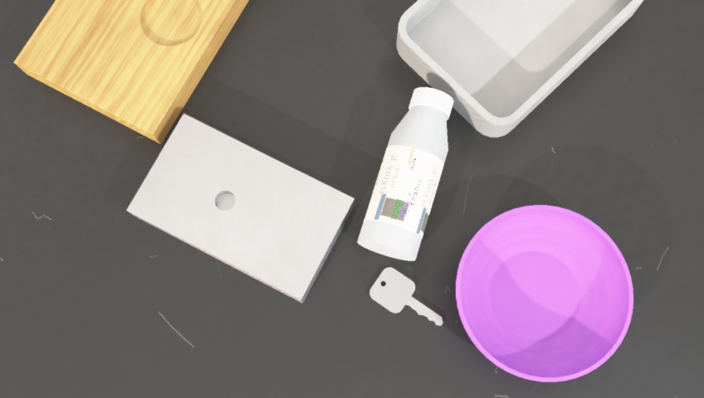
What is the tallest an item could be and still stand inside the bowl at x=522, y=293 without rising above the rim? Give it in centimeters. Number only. 2.9
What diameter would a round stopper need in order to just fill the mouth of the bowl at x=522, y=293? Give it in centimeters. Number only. 11.3
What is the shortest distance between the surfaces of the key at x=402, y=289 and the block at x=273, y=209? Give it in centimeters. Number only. 3.8
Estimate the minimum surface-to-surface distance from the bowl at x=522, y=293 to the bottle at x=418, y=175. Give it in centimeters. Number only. 3.0
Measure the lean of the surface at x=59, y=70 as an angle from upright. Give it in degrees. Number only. 90
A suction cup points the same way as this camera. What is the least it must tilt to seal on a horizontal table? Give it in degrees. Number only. 13
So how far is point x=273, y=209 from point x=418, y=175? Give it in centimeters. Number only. 10.4
